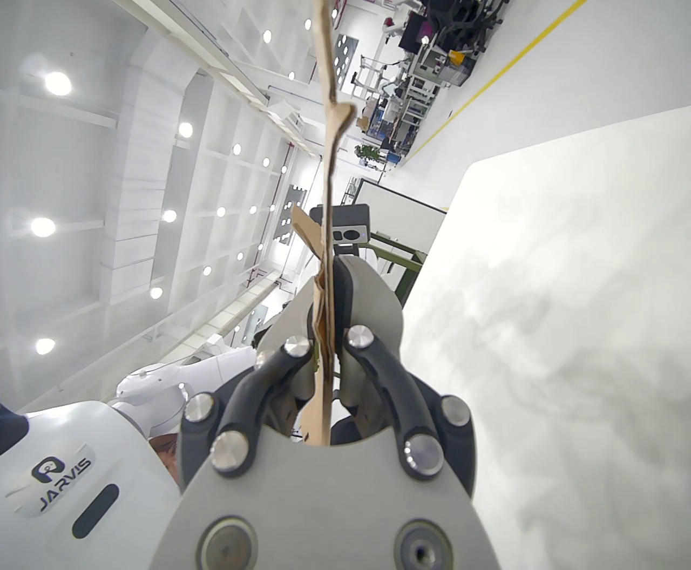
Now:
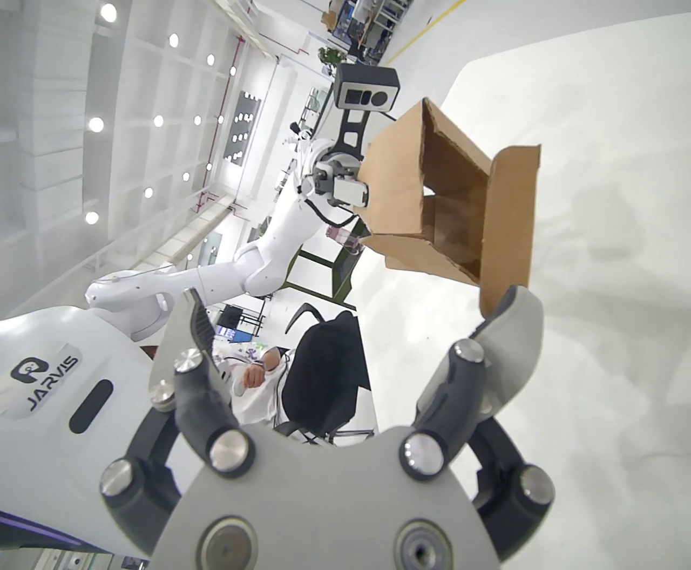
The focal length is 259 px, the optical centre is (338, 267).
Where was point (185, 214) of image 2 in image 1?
[237, 288]
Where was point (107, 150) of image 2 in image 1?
[177, 236]
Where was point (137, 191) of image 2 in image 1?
[197, 270]
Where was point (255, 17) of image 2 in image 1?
[302, 127]
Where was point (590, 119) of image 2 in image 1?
[590, 232]
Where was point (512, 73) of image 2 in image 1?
[511, 177]
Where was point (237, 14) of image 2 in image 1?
[287, 126]
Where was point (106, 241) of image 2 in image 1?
[165, 313]
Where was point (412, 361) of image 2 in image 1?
hidden
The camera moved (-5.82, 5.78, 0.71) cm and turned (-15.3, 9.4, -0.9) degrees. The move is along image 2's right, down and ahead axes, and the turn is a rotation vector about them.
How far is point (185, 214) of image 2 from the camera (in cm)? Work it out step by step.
Match in image 1: (237, 288)
Lens distortion: small
Corrected for the turn = (237, 288) rotated by (15.3, -9.4, 0.9) degrees = (182, 215)
Shift in x = 182 - 185 = -3 px, too small to triangulate
Estimated depth ~ 607.3 cm
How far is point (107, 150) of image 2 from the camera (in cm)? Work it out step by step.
Match in image 1: (177, 236)
Lens distortion: too large to triangulate
Estimated depth ~ 383.7 cm
